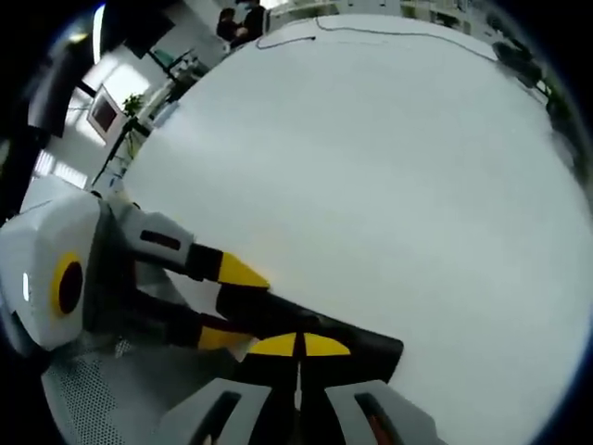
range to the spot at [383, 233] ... 13.5 centimetres
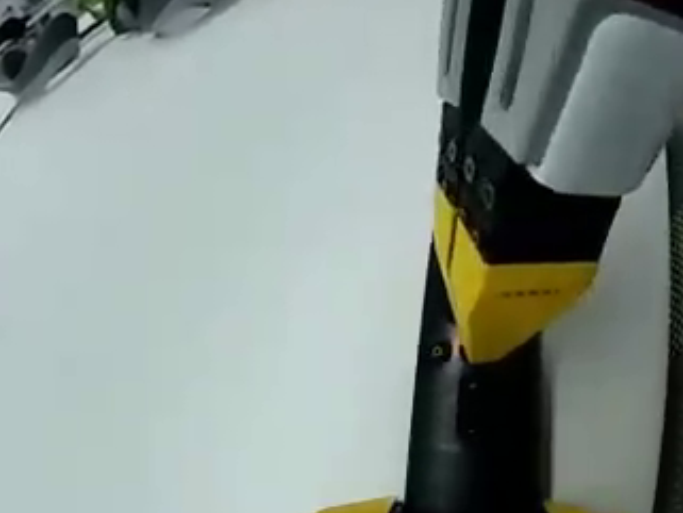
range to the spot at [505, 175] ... 6.7 centimetres
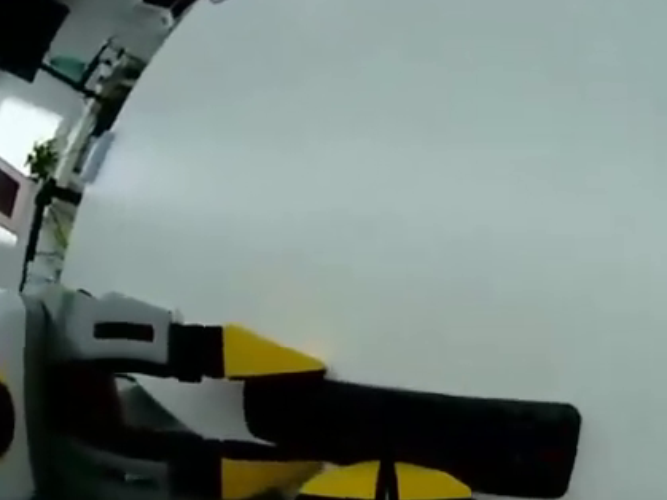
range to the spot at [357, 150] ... 18.2 centimetres
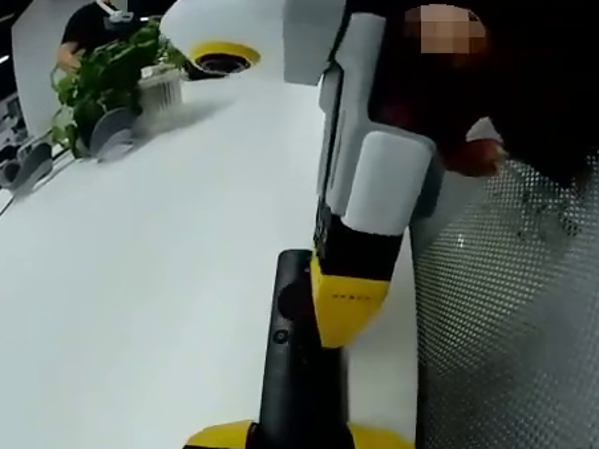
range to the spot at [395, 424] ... 10.5 centimetres
